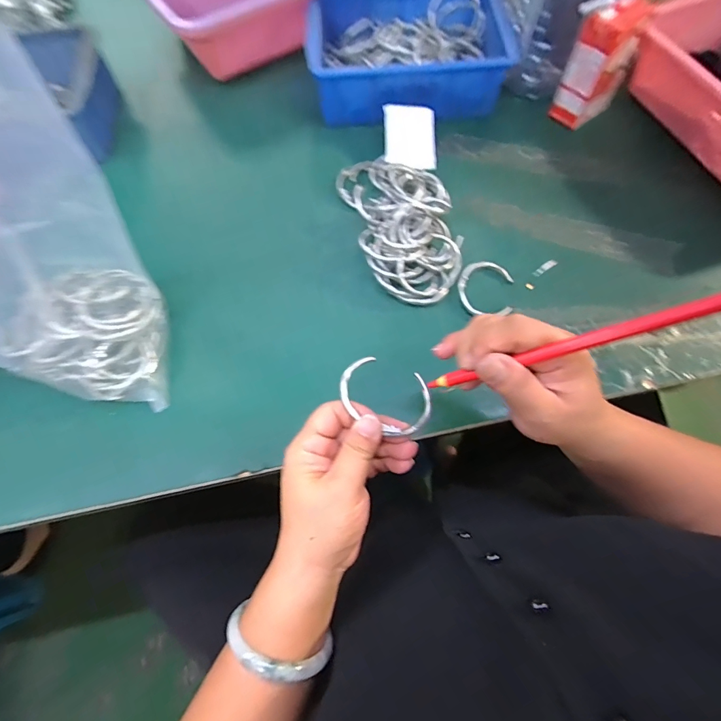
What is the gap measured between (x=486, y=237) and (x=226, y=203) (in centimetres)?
30.3

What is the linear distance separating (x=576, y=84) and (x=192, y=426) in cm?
57.3

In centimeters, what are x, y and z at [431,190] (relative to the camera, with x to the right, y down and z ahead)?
(7.6, -18.2, 40.7)

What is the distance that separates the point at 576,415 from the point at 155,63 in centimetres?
76.2

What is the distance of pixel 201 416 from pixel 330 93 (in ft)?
1.321

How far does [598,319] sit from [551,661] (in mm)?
316

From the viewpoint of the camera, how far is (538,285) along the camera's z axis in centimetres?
39.4

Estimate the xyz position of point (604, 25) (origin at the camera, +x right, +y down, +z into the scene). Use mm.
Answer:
(248, -340, 387)

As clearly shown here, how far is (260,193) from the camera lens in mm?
461

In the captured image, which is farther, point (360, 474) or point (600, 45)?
point (600, 45)

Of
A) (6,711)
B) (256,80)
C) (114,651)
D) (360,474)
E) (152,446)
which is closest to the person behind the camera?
(360,474)

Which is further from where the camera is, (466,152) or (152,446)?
(466,152)

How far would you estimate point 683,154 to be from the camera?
1.501ft

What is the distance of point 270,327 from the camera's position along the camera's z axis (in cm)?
39.9

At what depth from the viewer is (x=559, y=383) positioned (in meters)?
0.226

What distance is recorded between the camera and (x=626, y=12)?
394 millimetres

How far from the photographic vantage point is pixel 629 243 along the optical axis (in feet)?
1.396

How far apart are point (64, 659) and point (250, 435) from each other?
40.91 inches

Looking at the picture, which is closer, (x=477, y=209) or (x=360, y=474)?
(x=360, y=474)

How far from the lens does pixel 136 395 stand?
0.356 meters

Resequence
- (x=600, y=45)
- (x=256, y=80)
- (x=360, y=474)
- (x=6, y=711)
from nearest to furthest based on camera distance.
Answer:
1. (x=360, y=474)
2. (x=600, y=45)
3. (x=256, y=80)
4. (x=6, y=711)

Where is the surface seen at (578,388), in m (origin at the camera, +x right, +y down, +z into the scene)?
(0.128, 0.016, 0.225)

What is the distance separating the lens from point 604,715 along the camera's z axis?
5.93 inches
